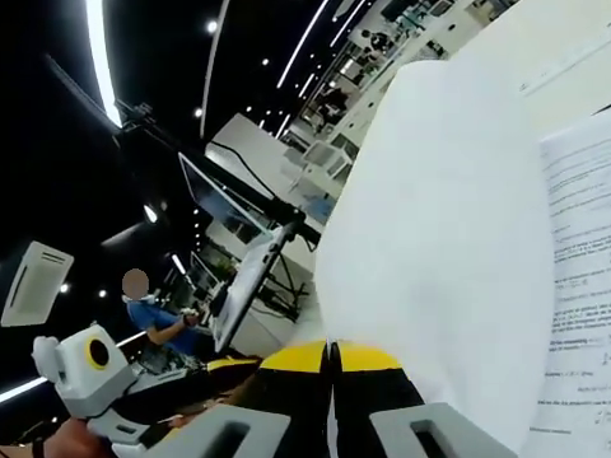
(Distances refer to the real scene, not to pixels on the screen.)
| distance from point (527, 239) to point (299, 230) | 53 centimeters |
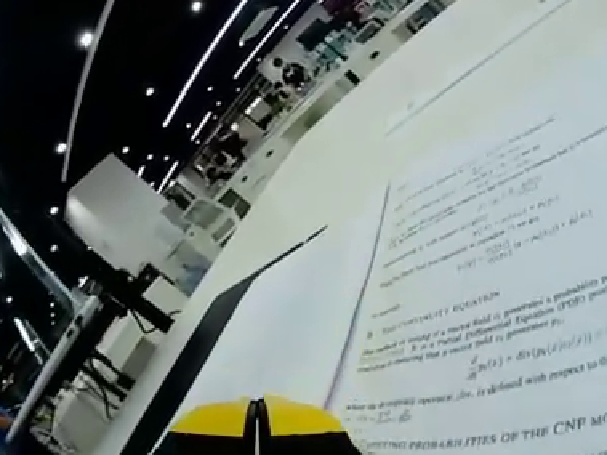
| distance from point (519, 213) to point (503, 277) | 3 centimeters |
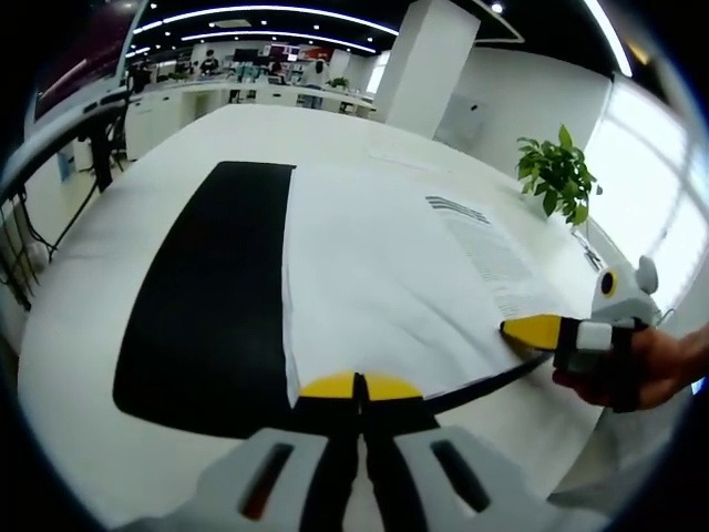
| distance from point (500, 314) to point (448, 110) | 379 centimeters |
